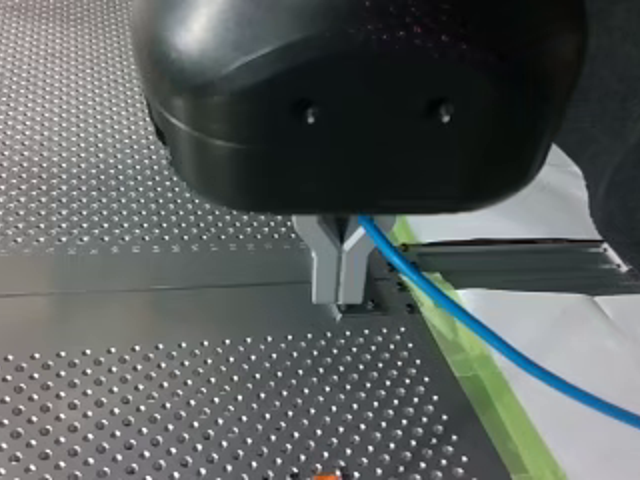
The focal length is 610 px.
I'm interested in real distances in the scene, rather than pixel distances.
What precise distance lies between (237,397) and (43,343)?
170mm

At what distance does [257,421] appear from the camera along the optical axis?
496 mm

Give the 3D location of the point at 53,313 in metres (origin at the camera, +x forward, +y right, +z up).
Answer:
(0.527, -0.236, -0.065)

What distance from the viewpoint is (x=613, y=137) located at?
885mm

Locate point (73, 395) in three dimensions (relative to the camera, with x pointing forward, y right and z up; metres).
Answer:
(0.475, -0.197, -0.124)

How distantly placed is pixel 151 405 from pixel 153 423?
0.015m

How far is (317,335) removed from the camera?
58.1cm

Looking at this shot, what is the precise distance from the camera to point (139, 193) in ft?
2.206

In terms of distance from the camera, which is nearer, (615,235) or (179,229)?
(179,229)

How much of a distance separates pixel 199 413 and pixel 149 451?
5.0 cm

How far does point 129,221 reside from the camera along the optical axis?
635 mm

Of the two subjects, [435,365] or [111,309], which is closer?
[111,309]

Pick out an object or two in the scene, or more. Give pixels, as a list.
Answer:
- cable [505, 351]

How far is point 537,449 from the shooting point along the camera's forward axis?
1.780 feet

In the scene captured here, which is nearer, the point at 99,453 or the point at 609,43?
the point at 99,453

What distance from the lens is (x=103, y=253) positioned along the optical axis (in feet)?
1.946

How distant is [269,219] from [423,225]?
193 mm

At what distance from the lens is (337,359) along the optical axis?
56.4 centimetres
